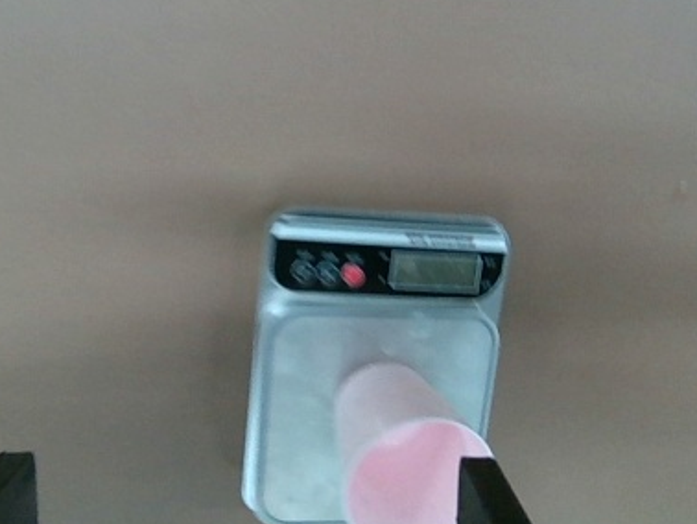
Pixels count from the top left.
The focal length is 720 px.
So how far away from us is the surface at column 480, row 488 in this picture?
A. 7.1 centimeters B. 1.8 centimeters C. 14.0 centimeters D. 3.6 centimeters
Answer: C. 14.0 centimeters
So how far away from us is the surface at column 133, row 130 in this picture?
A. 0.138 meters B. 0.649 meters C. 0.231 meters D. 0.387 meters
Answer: D. 0.387 meters
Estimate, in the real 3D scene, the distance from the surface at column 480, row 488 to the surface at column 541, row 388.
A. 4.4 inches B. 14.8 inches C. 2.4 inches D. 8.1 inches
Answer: B. 14.8 inches
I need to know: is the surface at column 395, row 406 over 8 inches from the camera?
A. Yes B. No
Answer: A. Yes
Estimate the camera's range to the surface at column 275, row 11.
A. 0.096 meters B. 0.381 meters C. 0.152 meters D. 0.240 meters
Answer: B. 0.381 meters
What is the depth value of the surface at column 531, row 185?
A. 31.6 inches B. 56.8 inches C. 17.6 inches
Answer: C. 17.6 inches
